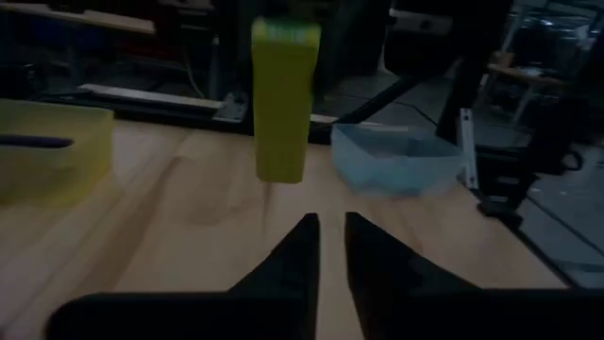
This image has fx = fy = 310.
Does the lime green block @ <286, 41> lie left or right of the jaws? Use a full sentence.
The side of the gripper that the lime green block @ <286, 41> is on is the left.
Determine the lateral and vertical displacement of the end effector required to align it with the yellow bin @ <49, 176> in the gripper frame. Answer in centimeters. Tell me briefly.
You'd move 26.1 cm to the left and 4.9 cm down.
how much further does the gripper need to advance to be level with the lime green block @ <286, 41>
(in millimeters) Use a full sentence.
Along where the gripper points, the separation between its tips and the lime green block @ <286, 41> is 21 mm.
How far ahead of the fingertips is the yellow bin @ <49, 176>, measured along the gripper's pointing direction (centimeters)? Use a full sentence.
In the gripper's forward direction, the gap from the tips to the yellow bin @ <49, 176> measures 18.1 cm.
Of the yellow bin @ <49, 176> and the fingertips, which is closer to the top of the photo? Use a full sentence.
The yellow bin @ <49, 176> is closer to the top edge than the fingertips.
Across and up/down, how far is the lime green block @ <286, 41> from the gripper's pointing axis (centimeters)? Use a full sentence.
Move the gripper 1.6 cm to the left and 6.2 cm up.
